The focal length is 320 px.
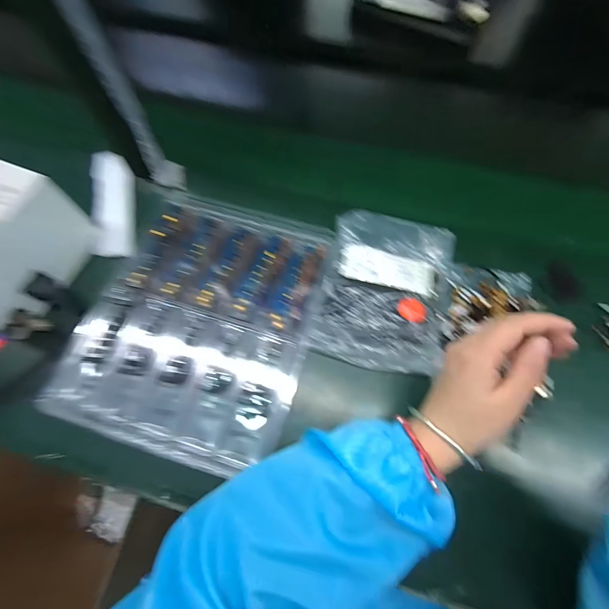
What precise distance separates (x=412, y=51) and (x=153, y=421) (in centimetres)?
116.6

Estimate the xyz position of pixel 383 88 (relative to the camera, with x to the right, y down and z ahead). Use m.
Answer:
(0.253, -0.689, 1.012)

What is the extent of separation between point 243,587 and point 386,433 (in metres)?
0.141

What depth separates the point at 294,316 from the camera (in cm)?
34.2

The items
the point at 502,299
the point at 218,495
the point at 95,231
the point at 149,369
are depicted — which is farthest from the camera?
the point at 95,231

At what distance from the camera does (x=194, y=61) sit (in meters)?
0.857

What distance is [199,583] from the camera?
21.1 cm

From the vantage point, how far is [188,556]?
8.82 inches

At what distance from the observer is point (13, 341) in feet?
1.083

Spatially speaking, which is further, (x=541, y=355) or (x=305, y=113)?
(x=305, y=113)

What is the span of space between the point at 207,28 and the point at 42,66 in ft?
1.721

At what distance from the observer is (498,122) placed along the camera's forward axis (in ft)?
3.169

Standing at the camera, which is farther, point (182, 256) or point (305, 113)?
point (305, 113)

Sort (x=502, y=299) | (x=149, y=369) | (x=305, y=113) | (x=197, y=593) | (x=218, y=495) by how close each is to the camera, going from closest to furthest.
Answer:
(x=197, y=593) < (x=218, y=495) < (x=149, y=369) < (x=502, y=299) < (x=305, y=113)

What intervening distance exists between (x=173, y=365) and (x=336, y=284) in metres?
0.192

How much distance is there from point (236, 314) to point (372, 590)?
0.255 meters

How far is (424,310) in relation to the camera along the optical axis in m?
0.346

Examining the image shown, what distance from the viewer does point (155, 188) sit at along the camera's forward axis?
42.6cm

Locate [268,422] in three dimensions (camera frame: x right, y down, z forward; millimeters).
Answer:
(-35, 113, 304)

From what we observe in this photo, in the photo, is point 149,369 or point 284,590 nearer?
point 284,590

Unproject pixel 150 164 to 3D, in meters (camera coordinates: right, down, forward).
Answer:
(-0.194, -0.176, 0.398)

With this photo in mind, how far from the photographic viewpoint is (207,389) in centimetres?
31.2

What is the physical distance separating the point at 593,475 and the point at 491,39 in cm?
106.8
